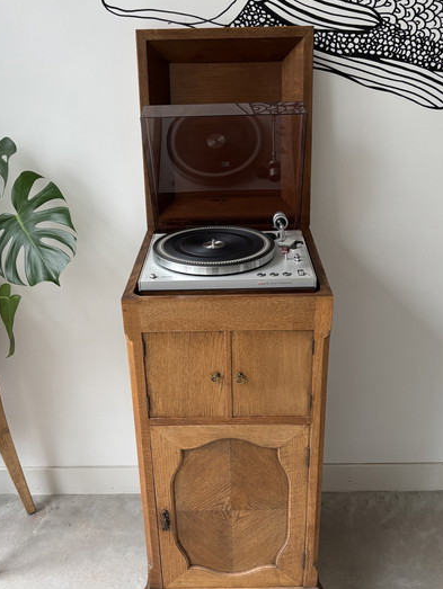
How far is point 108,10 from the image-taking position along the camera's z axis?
59.3 inches

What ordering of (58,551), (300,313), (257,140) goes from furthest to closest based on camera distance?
1. (58,551)
2. (257,140)
3. (300,313)

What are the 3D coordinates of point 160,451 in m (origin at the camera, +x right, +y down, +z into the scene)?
(-0.13, 0.33, 1.32)

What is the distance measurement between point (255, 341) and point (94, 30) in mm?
853

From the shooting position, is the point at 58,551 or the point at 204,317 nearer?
the point at 204,317

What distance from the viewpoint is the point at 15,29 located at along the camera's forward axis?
5.04 feet

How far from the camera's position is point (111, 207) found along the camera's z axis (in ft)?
5.49

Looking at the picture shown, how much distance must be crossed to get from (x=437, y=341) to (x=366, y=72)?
2.47ft

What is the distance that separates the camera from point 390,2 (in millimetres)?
1488

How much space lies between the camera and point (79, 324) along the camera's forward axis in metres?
1.80

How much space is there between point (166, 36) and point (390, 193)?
0.67m

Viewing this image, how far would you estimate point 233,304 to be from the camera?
1.18 m

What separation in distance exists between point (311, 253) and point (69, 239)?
53cm

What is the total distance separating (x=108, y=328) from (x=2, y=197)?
17.5 inches

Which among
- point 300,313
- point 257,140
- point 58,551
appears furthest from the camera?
point 58,551

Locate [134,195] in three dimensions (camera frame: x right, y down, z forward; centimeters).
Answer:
(-22, -25, 165)

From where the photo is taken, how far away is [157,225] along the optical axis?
154cm

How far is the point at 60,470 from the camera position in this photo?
6.41ft

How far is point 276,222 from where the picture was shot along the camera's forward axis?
1412 millimetres

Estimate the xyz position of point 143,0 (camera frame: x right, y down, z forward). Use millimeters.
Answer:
(-179, -678, 1499)

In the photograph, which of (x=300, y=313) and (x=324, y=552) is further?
(x=324, y=552)

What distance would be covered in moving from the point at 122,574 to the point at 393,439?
0.87m

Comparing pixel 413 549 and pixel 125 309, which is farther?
pixel 413 549
